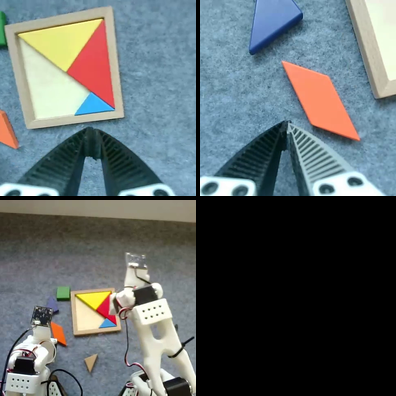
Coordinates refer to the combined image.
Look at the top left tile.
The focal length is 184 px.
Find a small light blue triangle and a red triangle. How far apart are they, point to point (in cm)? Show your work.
Small light blue triangle: pixel (93, 105), depth ≈ 21.5 cm
Red triangle: pixel (94, 67), depth ≈ 20.7 cm
Offset in the image plane ≈ 4.3 cm
Depth offset = 21.5 - 20.7 = 0.8 cm
Distance = sqrt(offset in the image plane^2 + depth offset^2) = sqrt(4.3^2 + 0.8^2) = 4.4 cm
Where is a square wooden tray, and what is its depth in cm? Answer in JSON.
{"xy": [58, 20], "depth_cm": 20.5}
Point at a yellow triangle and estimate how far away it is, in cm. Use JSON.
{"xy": [60, 40], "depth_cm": 20.7}
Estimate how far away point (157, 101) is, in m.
0.214
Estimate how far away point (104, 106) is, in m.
0.214
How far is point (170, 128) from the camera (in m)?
0.218
